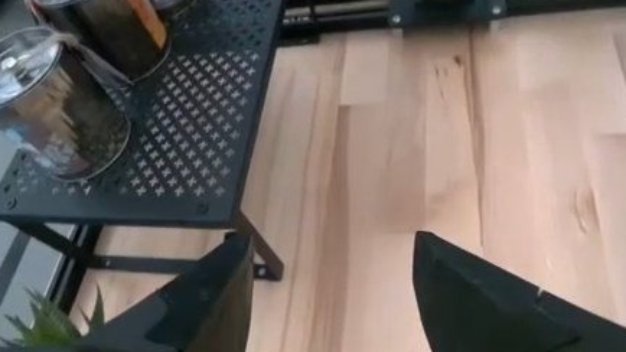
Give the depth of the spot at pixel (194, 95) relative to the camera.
38.3 cm
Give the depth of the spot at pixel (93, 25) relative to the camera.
35.1 cm
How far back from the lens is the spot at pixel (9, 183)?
37.7 cm
